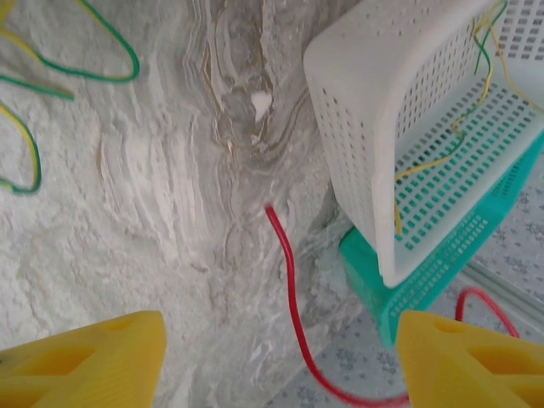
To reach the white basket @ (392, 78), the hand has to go right.
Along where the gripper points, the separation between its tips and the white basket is 85 millimeters.
